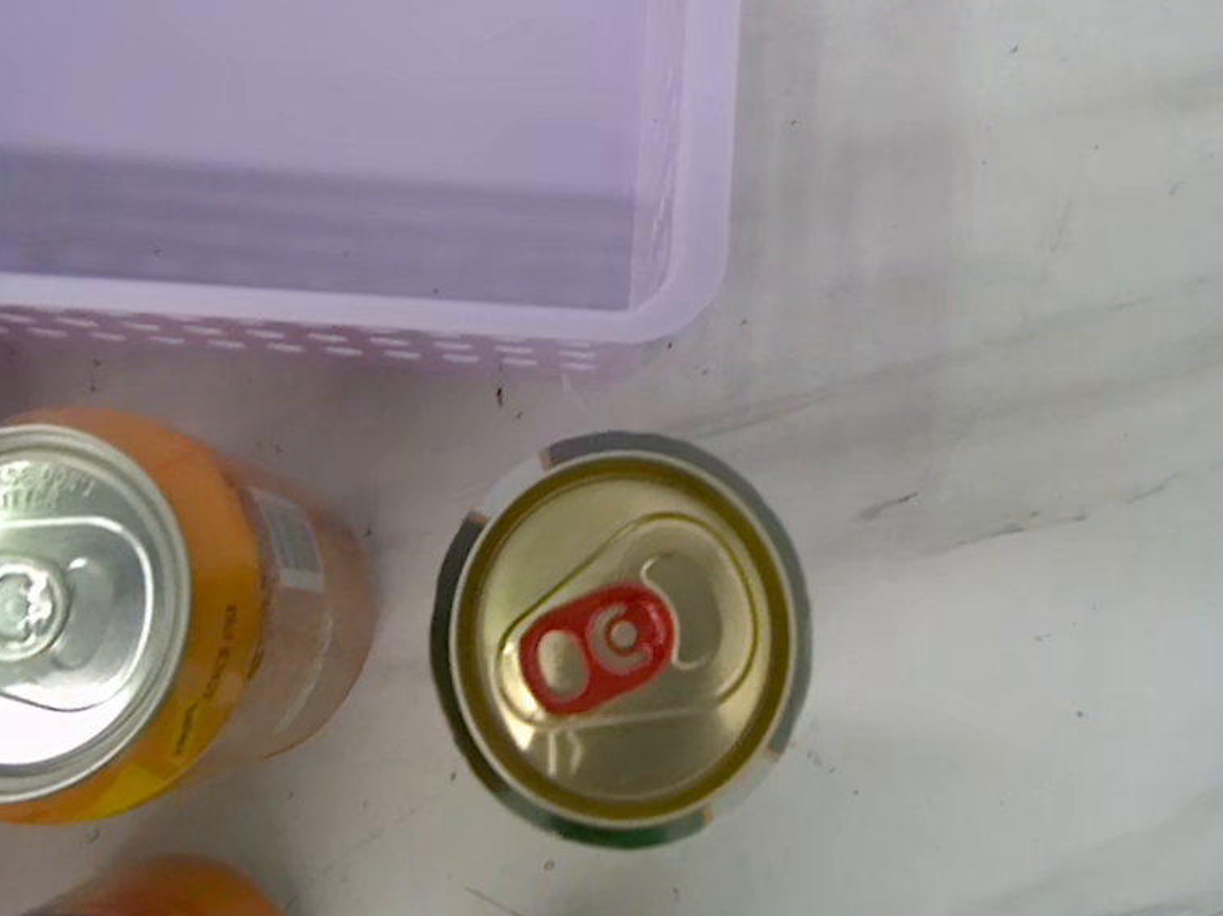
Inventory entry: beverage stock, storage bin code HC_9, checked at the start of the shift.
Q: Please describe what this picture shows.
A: The picture shows a view from above of drink cans standing on a pale marbled surface beside a light purple plastic basket.
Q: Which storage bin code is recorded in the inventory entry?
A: HC_9
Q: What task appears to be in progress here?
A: It is not certain, but cans may be about to be placed in the basket.
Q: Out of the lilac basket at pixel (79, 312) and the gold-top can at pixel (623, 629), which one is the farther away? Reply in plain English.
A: Farther: the lilac basket
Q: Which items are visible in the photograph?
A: Drink cans, a plastic basket and a marbled surface
